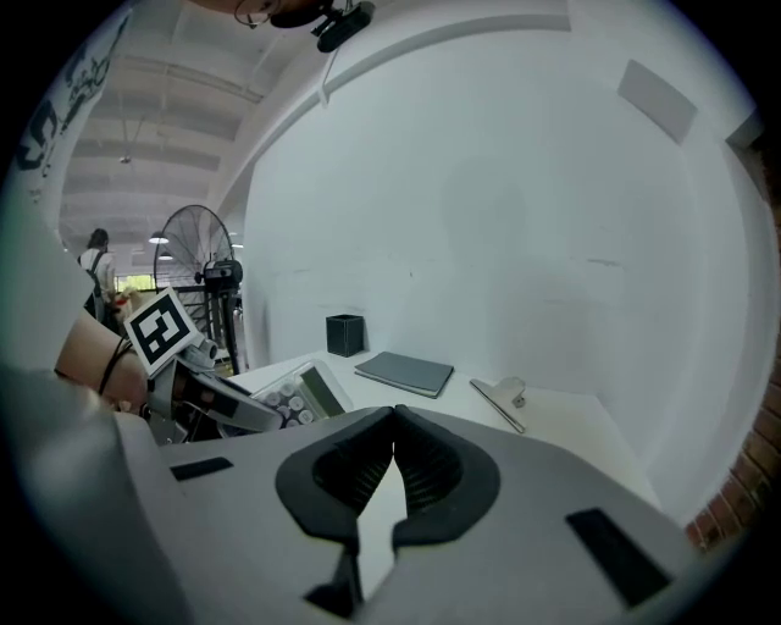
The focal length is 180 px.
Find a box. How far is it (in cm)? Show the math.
Pixel: (345, 331)
Opposite edges: (327, 336), (364, 336)
Apparent size = 364 - 327 = 37 px
Physical size ≈ 12.3 cm
Depth = focal length * physical size / apparent size = 180 * 12.3 / 37 = 59.8 cm
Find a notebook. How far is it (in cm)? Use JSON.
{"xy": [424, 379], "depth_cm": 42.2}
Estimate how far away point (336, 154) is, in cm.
67.8
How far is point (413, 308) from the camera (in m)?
0.537
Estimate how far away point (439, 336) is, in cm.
50.1
